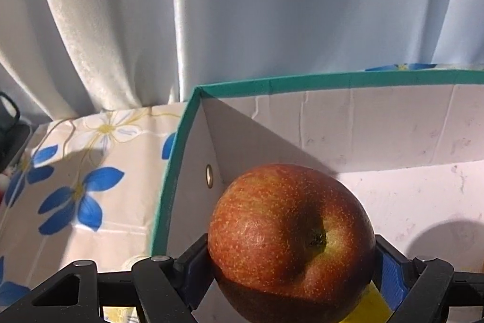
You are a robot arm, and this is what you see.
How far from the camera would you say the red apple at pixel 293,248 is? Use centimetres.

Around 10.7 centimetres.

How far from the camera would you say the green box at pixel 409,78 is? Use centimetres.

Around 25.8 centimetres.

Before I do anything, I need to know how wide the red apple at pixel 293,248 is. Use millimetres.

I'd estimate 59 millimetres.

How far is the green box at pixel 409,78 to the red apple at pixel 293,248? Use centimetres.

19.7 centimetres or so.

